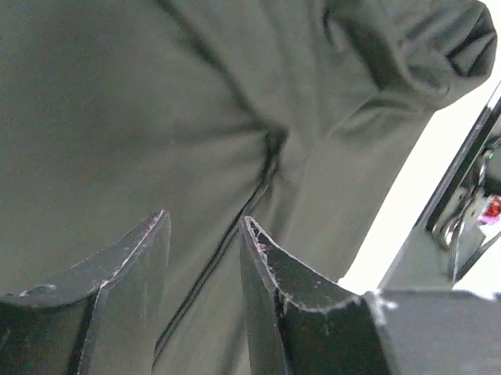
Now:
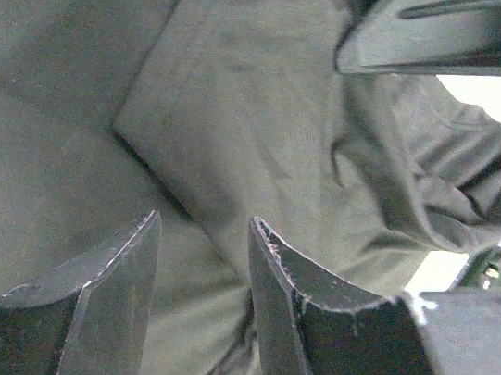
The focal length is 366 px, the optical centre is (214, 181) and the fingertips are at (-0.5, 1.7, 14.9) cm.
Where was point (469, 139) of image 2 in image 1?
[448, 15]
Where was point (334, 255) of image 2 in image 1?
[333, 109]
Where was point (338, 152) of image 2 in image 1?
[329, 17]
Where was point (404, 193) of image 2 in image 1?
[391, 55]
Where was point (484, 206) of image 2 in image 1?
[464, 69]
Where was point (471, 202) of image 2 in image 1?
[453, 67]
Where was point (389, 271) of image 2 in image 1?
[387, 139]
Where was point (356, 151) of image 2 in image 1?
[346, 16]
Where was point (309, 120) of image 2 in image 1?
out of view
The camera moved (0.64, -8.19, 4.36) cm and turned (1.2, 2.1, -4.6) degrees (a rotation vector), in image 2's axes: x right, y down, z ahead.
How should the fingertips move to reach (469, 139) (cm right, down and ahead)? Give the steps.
Match in image 1: (448, 15)
Lens distortion: small
Corrected for the turn = (448, 15) rotated by (-1.2, -2.1, 4.6) degrees = (439, 46)
Parallax in y = 46 - 139 = -93 px
Pixels from centre = 46 - 181 = -135 px
Depth = (focal length · move down - pixels from centre · move ahead) / parallax = (366 · (-8.19) - (-135) · 4.36) / (-93) = (-2997.54 - (-588.6)) / (-93) = -2408.94 / (-93) = 25.9 cm
Right of the camera ≈ 18.4 cm
Down from the camera ≈ -3.0 cm
Offset = (right, down, depth) - fingertips = (18.4, -3.0, 25.9) - (-0.5, 1.7, 14.9) = (18.9, -4.7, 11.0) cm
Would the fingertips close on that exact spot? no
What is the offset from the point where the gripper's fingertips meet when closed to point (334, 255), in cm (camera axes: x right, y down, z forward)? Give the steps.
Match in image 1: (333, 109)
Lens distortion: small
Corrected for the turn = (333, 109) rotated by (-1.2, -2.1, 4.6) degrees = (323, 127)
Parallax in y = 127 - 255 = -128 px
Pixels from centre = 127 - 181 = -54 px
Depth = (focal length · move down - pixels from centre · move ahead) / parallax = (366 · (-8.19) - (-54) · 4.36) / (-128) = (-2997.54 - (-235.44)) / (-128) = -2762.1 / (-128) = 21.6 cm
Right of the camera = (x - centre x) · depth / focal length = (334 - 214) · 21.6 / 366 = 7.1 cm
Down from the camera = (y - centre y) · depth / focal length = (255 - 181) · 21.6 / 366 = 4.4 cm
Offset = (right, down, depth) - fingertips = (7.1, 4.4, 21.6) - (-0.5, 1.7, 14.9) = (7.6, 2.7, 6.7) cm
Would the fingertips close on that exact spot? no
